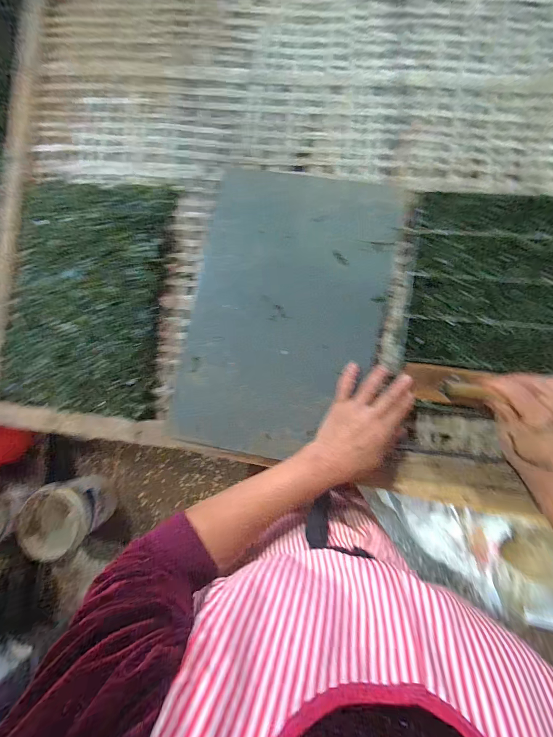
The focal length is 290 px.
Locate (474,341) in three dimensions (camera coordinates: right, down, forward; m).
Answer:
(0.277, -0.038, 0.410)

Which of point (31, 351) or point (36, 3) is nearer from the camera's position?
point (31, 351)

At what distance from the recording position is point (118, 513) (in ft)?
4.733

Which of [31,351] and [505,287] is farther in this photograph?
[31,351]

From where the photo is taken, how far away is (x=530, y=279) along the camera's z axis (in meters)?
0.401

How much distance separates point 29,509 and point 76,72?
145.9 cm

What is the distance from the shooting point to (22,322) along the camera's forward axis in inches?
18.56

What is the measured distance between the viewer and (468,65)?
446 mm

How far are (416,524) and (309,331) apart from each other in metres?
0.642

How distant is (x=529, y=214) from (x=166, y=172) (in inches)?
21.04

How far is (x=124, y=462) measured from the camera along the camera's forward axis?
57.15 inches

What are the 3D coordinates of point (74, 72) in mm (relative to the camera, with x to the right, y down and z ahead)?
(-347, -508, 502)

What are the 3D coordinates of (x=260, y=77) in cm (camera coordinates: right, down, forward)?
(-2.5, -46.5, 46.8)

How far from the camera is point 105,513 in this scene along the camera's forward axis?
1.401 m

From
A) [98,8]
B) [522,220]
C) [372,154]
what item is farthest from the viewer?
[98,8]

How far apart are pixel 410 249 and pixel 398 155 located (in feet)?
0.505

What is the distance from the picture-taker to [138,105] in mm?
486

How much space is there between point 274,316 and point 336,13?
51.2 cm

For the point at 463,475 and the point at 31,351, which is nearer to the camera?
the point at 463,475

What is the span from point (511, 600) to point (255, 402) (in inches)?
26.38

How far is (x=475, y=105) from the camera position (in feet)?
1.431

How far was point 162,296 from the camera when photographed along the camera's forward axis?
1.481 feet

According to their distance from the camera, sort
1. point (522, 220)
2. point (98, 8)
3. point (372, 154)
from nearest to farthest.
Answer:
point (522, 220) < point (372, 154) < point (98, 8)
